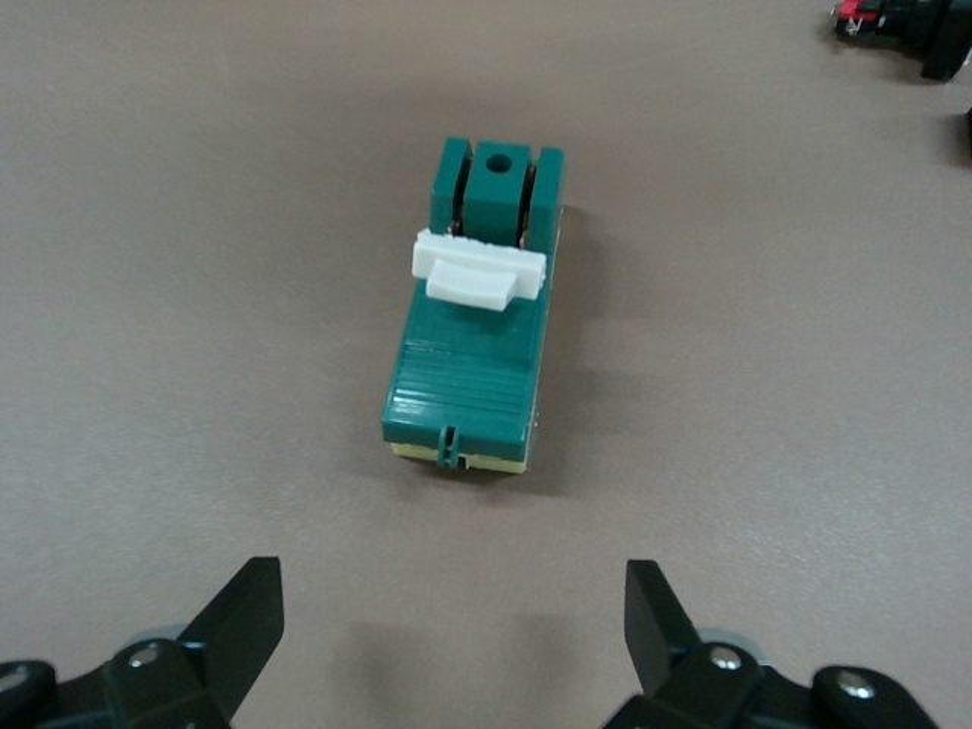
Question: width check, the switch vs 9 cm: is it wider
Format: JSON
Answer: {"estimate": false}

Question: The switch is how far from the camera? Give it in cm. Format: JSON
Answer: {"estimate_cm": 18.3}

